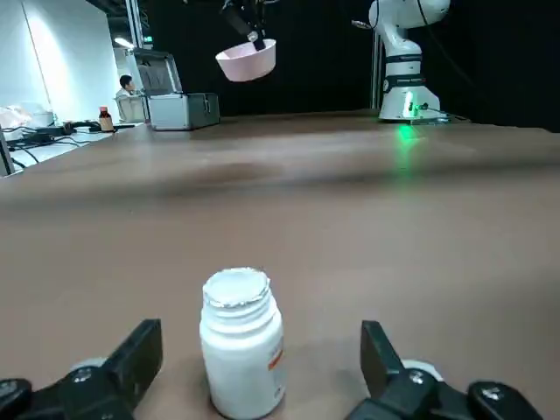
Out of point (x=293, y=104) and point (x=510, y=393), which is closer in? point (x=510, y=393)
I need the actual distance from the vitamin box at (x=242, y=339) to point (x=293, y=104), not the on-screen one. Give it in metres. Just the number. 1.74
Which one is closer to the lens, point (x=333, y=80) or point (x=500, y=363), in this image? point (x=500, y=363)
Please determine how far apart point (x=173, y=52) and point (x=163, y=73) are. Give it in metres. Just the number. 0.35
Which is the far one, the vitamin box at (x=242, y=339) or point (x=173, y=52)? point (x=173, y=52)
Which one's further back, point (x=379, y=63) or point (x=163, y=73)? point (x=379, y=63)
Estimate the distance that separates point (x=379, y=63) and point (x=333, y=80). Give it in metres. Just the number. 0.24
